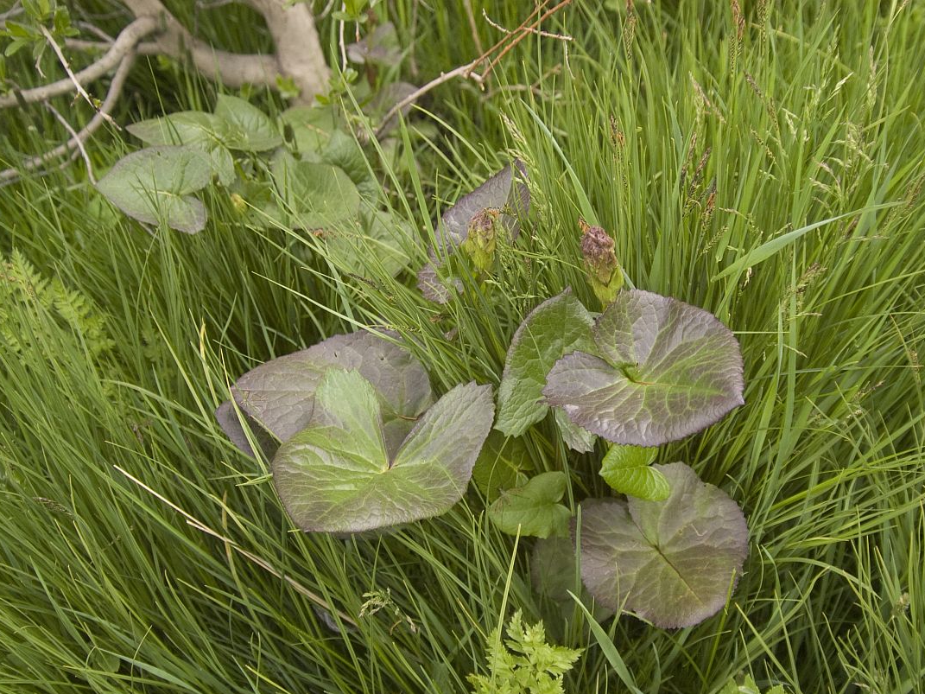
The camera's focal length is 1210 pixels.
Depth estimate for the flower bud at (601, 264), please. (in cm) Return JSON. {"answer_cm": 84.7}
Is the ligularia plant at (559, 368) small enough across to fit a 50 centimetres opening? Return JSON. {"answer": true}
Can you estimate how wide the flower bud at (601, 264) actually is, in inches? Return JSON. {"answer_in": 1.0}
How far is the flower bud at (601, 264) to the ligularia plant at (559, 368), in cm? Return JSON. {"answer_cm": 8.0}
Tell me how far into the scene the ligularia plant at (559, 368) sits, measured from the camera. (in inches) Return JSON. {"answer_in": 32.8}
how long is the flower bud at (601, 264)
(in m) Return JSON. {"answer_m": 0.055}
